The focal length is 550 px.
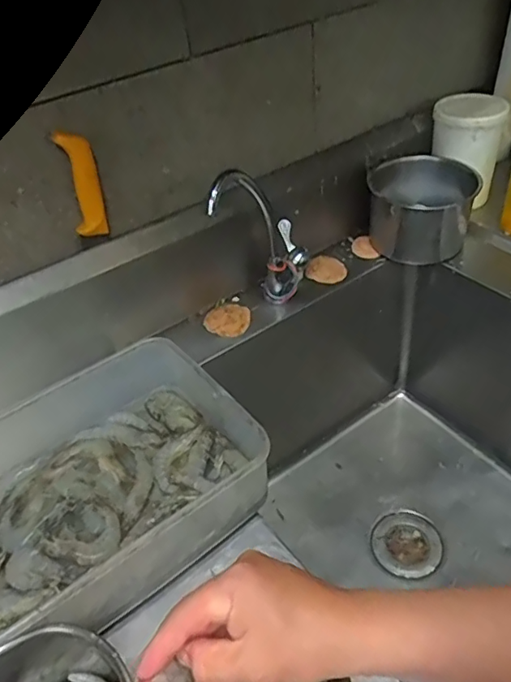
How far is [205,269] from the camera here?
0.898 meters

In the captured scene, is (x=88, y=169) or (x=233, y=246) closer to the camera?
(x=88, y=169)

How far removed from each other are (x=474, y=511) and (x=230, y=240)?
61.5 cm

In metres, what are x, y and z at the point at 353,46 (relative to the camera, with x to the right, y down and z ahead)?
(0.159, -0.478, 0.889)

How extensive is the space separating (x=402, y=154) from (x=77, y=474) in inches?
29.01

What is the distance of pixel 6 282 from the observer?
698 mm

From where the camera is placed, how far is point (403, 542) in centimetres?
90.9

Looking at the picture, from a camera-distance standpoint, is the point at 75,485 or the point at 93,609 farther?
the point at 75,485

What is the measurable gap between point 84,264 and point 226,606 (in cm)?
54.1

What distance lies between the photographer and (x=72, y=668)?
19.09 inches

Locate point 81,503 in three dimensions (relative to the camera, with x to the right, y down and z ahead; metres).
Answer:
(-0.190, 0.177, 0.596)

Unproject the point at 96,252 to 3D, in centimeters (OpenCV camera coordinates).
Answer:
(-21.9, -12.1, 75.1)

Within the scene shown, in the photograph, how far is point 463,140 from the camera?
0.917 meters

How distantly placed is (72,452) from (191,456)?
0.150m

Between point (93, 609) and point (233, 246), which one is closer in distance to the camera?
point (93, 609)

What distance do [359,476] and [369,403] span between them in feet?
0.525

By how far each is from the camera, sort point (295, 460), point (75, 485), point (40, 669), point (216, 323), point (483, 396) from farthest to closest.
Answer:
point (295, 460) → point (483, 396) → point (216, 323) → point (75, 485) → point (40, 669)

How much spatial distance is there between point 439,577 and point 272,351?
0.446m

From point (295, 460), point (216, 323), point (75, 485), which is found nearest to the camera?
point (75, 485)

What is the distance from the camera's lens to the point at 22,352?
0.766m

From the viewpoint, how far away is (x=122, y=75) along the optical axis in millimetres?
653

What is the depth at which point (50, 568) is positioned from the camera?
53.3cm

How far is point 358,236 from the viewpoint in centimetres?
97.8
